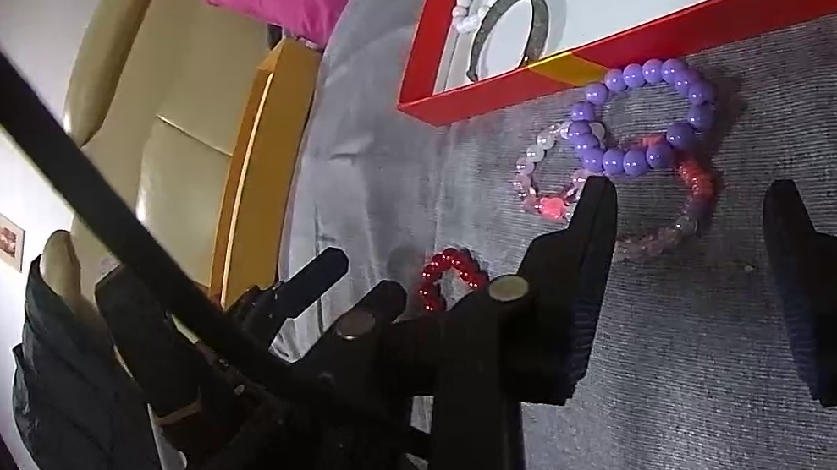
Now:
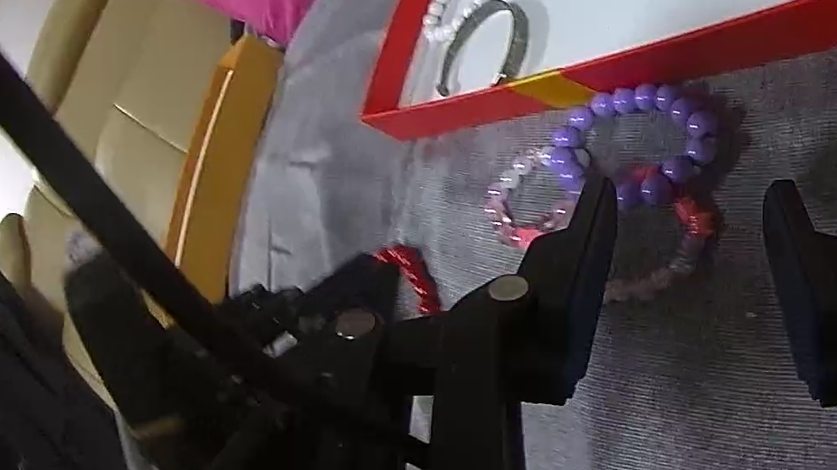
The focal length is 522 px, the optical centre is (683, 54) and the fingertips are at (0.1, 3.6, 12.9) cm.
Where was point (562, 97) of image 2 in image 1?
[579, 76]
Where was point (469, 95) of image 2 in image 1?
[493, 78]
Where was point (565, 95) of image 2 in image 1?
[582, 74]
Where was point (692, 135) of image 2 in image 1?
[693, 104]
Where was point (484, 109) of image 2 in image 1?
[509, 91]
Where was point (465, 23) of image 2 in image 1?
[489, 12]
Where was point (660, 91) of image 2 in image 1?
[665, 65]
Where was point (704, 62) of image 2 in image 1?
[704, 36]
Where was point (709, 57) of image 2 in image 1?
[708, 31]
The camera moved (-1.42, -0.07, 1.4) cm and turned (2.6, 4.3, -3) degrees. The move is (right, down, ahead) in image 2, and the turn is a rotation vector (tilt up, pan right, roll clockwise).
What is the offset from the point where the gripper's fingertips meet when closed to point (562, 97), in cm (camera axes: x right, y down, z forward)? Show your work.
Same point in image 1: (579, 76)
Lens distortion: small
With the camera's turn undone = (579, 76) rotated by (-2.6, -4.3, 3) degrees = (536, 94)
Disparity in x = 536 - 562 = -26 px
Pixels from centre = 536 - 683 = -147 px
Depth = (focal length * move right - pixels from centre * move ahead) / disparity = (522 * (-1.42) - (-147) * 1.4) / (-26) = (-741.24 - (-205.8)) / (-26) = -535.44 / (-26) = 20.6 cm
Right of the camera = (x - centre x) * depth / focal length = (562 - 683) * 20.6 / 522 = -4.8 cm
Down from the camera = (y - centre y) * depth / focal length = (97 - 54) * 20.6 / 522 = 1.7 cm
Offset = (right, down, depth) - fingertips = (-4.8, 1.7, 20.6) - (0.1, 3.6, 12.9) = (-4.9, -1.9, 7.7) cm
Between the fingers? no
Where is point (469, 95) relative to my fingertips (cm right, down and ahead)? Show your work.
Same point in image 1: (493, 78)
Lens distortion: too large to triangulate
Estimated depth ≈ 19.9 cm
Right of the camera ≈ -8.7 cm
Down from the camera ≈ 1.6 cm
Offset = (right, down, depth) - fingertips = (-8.7, 1.6, 19.9) - (0.1, 3.6, 12.9) = (-8.8, -2.0, 7.0) cm
Between the fingers? no
